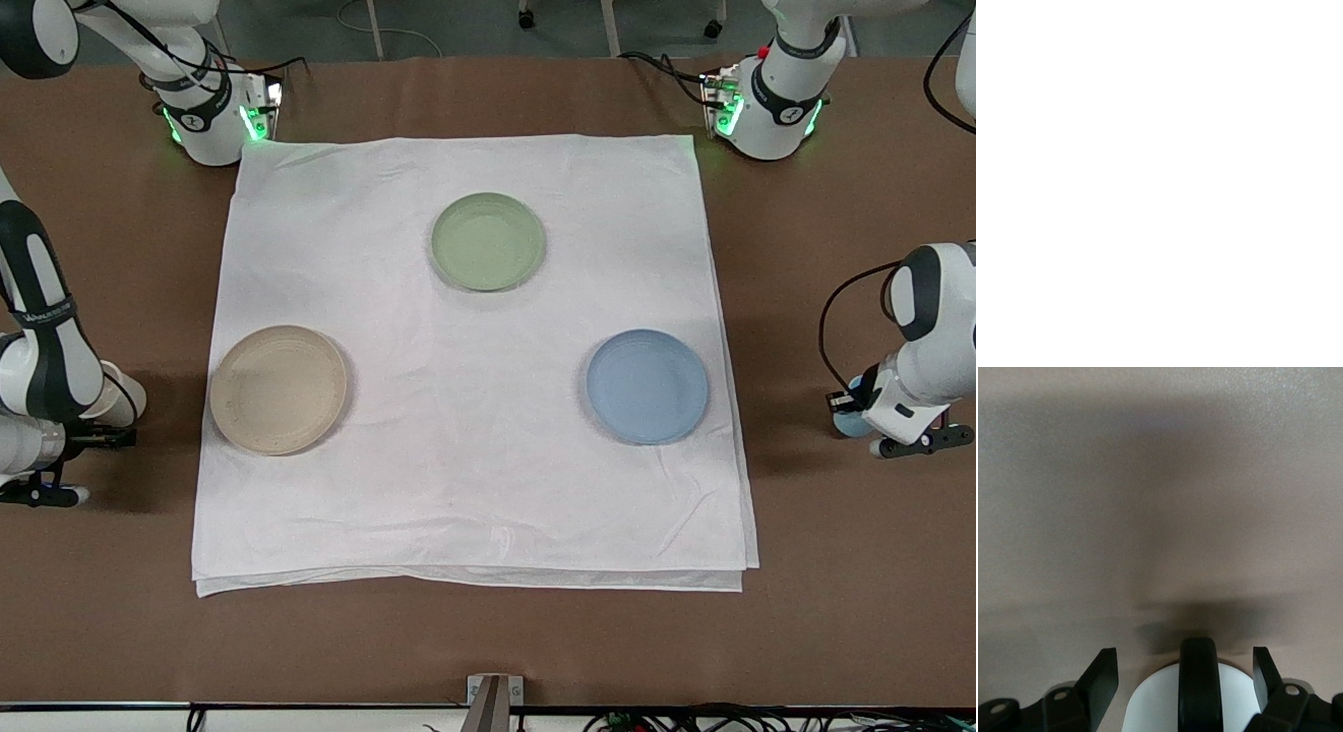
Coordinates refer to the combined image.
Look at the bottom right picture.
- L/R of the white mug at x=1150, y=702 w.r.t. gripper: left
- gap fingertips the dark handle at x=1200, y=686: 4.6 centimetres
